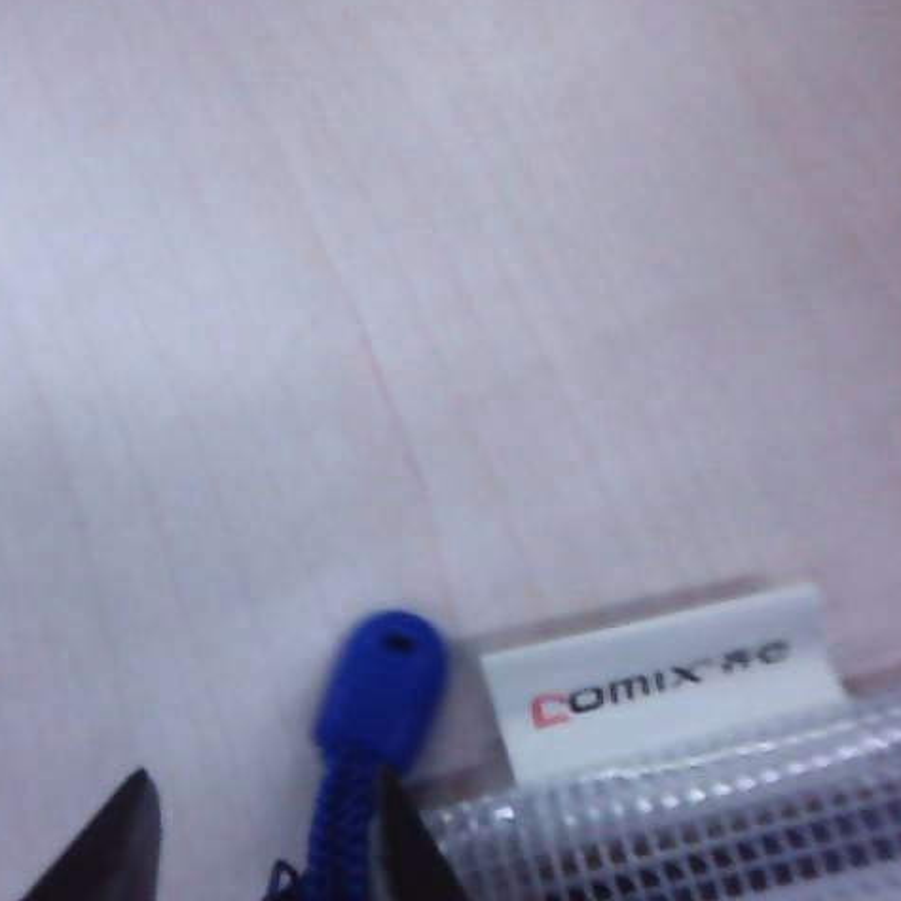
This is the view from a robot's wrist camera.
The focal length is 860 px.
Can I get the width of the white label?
0.7 inches
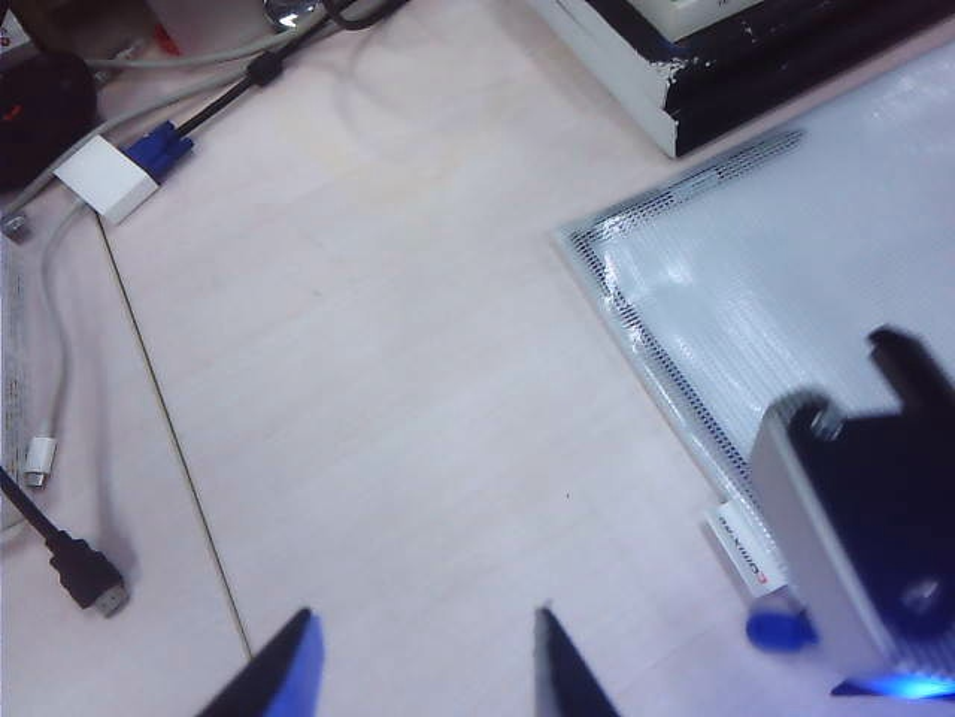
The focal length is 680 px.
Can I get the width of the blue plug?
1.4 inches
